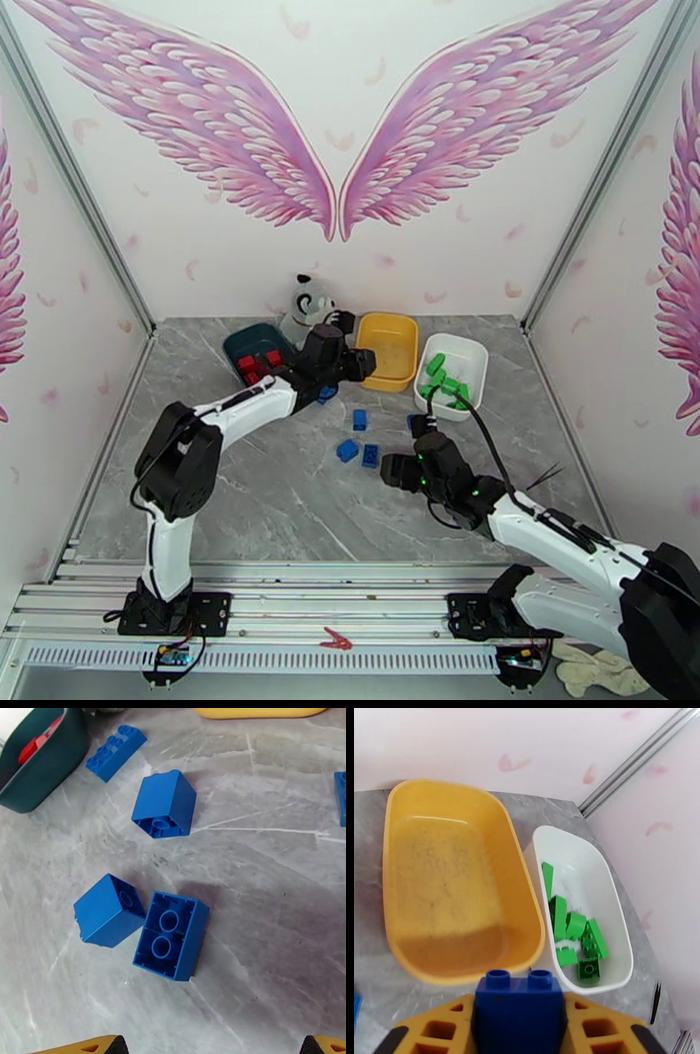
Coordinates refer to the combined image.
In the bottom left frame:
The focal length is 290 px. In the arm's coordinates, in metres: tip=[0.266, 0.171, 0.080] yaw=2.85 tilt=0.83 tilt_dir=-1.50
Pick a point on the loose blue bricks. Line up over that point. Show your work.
Loose blue bricks: pixel (170, 935)
Going straight down, the gripper lands at: (261, 1026)
Error right in the picture ≈ -0.050 m
Error up in the picture ≈ 0.055 m
Picture right, in the arm's axes = (cos(yaw), sin(yaw)) = (cos(2.85), sin(2.85)) = (-0.958, 0.287)
Picture up, in the arm's axes = (-sin(yaw), cos(yaw)) = (-0.287, -0.958)
Move = error right * picture right + error up * picture up = -0.050 * (-0.958, 0.287) + 0.055 * (-0.287, -0.958) = (0.032, -0.067) m
Goal = tip + move = (0.266, 0.171) + (0.032, -0.067) = (0.298, 0.104) m
Length of the move = sqrt(0.032^2 + (-0.067)^2) = 0.074 m
Already lined up (within 0.02 m)? 0.074 >= 0.02, so no
